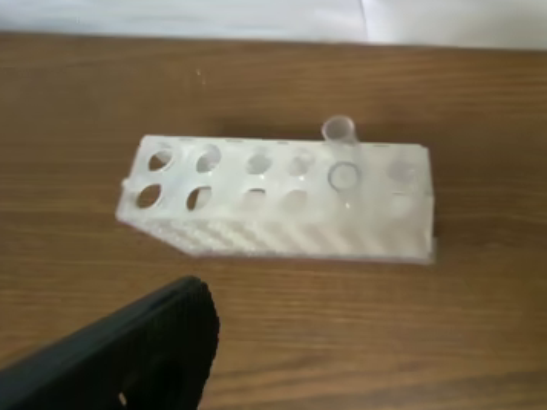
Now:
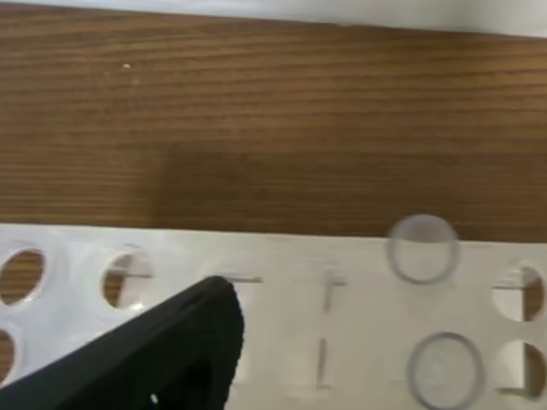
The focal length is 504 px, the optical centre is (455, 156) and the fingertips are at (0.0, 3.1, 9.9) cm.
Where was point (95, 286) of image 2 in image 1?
[194, 165]
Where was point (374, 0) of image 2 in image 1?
[351, 27]
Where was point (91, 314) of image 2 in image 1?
[192, 176]
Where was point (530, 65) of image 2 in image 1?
[454, 65]
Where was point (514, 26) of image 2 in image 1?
[444, 40]
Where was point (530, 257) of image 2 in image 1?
[408, 152]
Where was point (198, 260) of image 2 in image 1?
[242, 154]
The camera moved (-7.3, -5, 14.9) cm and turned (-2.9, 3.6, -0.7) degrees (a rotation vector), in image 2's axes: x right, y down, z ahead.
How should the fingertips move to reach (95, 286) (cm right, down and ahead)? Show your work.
Match in image 1: (194, 165)
Lens distortion: small
Without the rotation = (194, 165) rotated by (2.9, -3.6, 0.7) degrees = (152, 136)
Disparity in y = 136 - 286 = -150 px
Pixels from centre = 136 - 156 = -20 px
Depth = (focal length * move down - pixels from centre * move ahead) / disparity = (504 * (-5) - (-20) * 14.9) / (-150) = (-2520 - (-298)) / (-150) = -2222 / (-150) = 14.8 cm
Right of the camera: about -10.7 cm
Down from the camera: about 3.9 cm
Offset = (right, down, depth) - fingertips = (-10.7, 3.9, 14.8) - (0.0, 3.1, 9.9) = (-10.7, 0.8, 4.9) cm
Is that point where the fingertips would close? no
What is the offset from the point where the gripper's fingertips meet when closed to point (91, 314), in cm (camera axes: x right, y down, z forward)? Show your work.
Match in image 1: (192, 176)
Lens distortion: small
Without the rotation = (192, 176) rotated by (2.9, -3.6, 0.7) degrees = (150, 147)
Disparity in y = 147 - 314 = -167 px
Pixels from centre = 147 - 156 = -9 px
Depth = (focal length * move down - pixels from centre * move ahead) / disparity = (504 * (-5) - (-9) * 14.9) / (-167) = (-2520 - (-134.1)) / (-167) = -2385.9 / (-167) = 14.3 cm
Right of the camera: about -10.5 cm
Down from the camera: about 4.6 cm
Offset = (right, down, depth) - fingertips = (-10.5, 4.6, 14.3) - (0.0, 3.1, 9.9) = (-10.5, 1.5, 4.4) cm
Is that point where the fingertips would close? no
